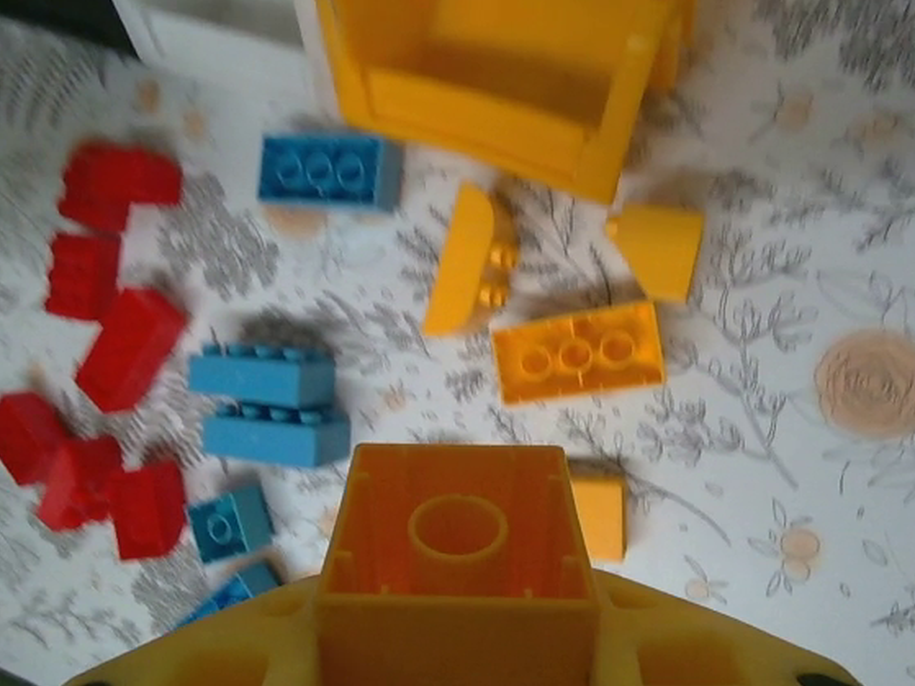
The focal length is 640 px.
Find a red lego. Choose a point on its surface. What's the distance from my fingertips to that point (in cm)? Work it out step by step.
Where the fingertips would meet: at (451, 604), depth ≈ 9.3 cm
Red lego: at (141, 328), depth ≈ 32.8 cm
Ahead = object depth - fingertip depth = 32.8 - 9.3 = 23.5 cm
Right of the fingertips ≈ -15.7 cm
Down from the fingertips ≈ -5.3 cm
Straight-line distance = √(ahead² + right² + down²) = √(23.5² + (-15.7)² + (-5.3)²) = 28.8 cm
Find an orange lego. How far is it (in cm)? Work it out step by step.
Position in the image: (604, 349)
Edge pixels: (498, 368), (658, 341)
Size in pixels = √((658 - 498)² + (368 - 341)²) = 162 px
True size ≈ 6.2 cm
Distance from the camera = focal length · true size / size in pixels = 640 · 6.2 / 162 = 24.5 cm
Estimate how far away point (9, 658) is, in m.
0.41
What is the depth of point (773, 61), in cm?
23.8
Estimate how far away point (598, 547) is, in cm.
25.2
